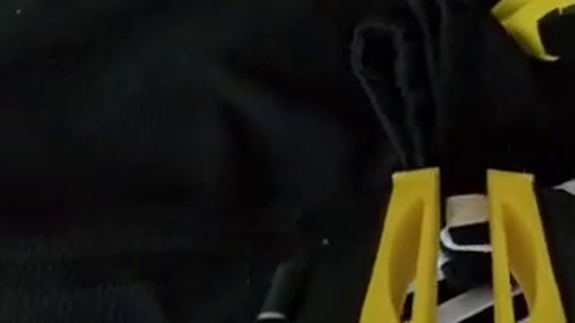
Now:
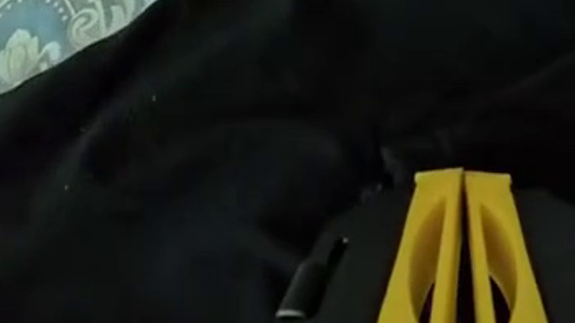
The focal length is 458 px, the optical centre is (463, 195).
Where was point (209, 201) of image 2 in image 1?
[166, 35]
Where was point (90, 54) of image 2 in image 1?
out of view
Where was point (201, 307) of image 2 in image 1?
[151, 140]
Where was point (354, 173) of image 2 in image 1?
[311, 19]
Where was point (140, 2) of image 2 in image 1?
out of view
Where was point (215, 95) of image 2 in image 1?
out of view
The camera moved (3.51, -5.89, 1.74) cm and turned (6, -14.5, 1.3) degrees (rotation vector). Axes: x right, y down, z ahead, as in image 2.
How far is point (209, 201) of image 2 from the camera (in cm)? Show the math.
Same point in image 1: (166, 35)
Lens distortion: too large to triangulate
Depth by eye: about 21.9 cm
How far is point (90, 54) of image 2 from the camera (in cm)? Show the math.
Same point in image 1: out of view, so can't triangulate
Depth by eye: about 20.5 cm
